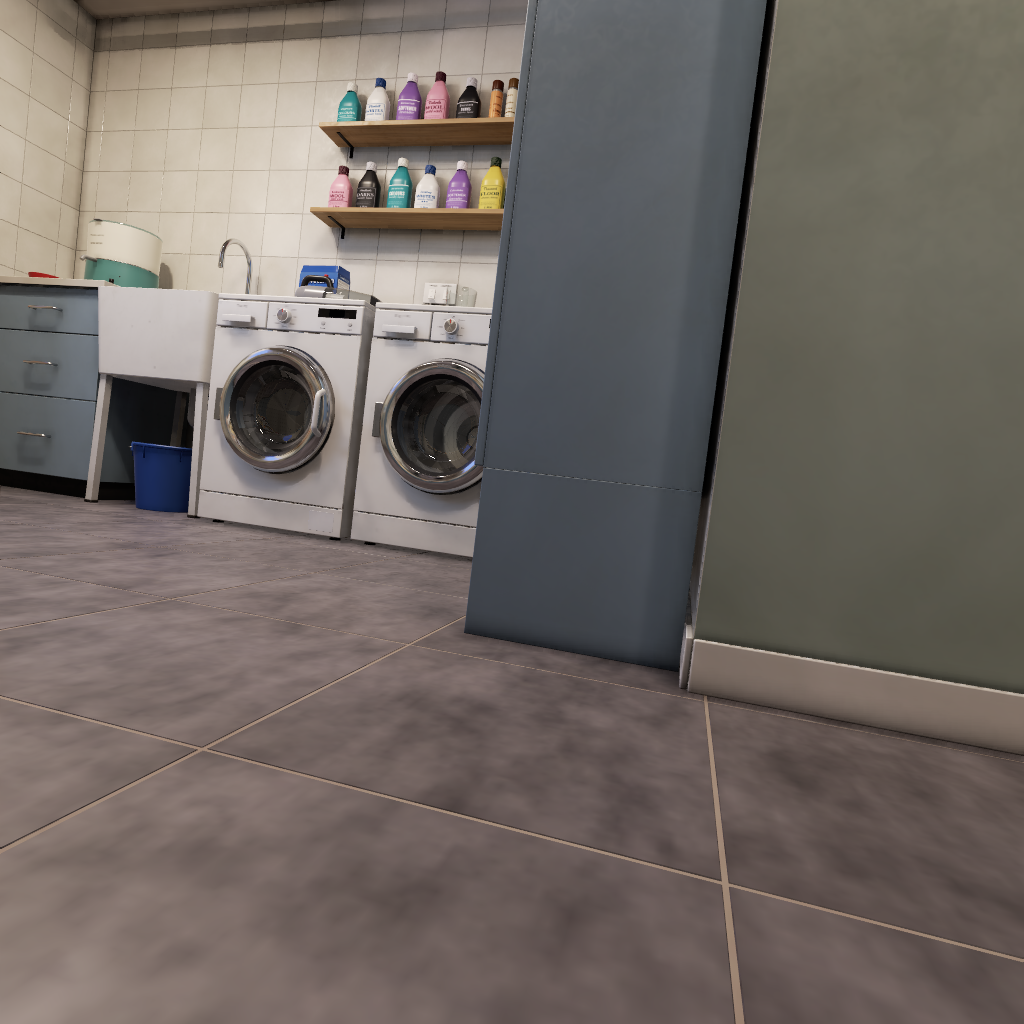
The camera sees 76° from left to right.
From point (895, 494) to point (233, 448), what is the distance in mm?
2123

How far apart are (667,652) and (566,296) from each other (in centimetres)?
62.6

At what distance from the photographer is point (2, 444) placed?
2.826m

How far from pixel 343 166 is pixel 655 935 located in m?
3.171

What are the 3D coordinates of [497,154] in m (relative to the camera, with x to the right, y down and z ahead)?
(-0.062, -1.520, 2.787)

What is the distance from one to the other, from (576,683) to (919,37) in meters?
1.011

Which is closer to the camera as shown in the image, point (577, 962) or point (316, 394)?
point (577, 962)

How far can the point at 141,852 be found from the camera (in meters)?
0.441

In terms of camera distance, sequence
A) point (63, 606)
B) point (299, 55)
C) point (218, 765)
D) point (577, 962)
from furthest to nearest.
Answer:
point (299, 55) → point (63, 606) → point (218, 765) → point (577, 962)

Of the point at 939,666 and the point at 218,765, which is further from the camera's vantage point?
the point at 939,666

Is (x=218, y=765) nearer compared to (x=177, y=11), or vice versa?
(x=218, y=765)

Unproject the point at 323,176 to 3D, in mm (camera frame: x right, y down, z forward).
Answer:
(-862, -1535, 2998)

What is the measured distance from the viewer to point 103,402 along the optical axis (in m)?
2.632

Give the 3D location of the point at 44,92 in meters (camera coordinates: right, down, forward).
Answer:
(-2.219, -1.991, 3.111)

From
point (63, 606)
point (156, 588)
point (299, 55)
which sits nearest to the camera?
point (63, 606)

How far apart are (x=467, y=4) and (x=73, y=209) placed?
86.30 inches

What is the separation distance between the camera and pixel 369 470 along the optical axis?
7.534 feet

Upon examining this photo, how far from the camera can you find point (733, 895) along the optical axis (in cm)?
47.3

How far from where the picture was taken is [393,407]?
7.302 ft

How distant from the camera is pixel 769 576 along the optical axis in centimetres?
95.1

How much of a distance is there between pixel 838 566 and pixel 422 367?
1.579 m

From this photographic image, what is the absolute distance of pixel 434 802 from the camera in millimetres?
556

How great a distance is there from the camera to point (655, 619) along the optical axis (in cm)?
109.1
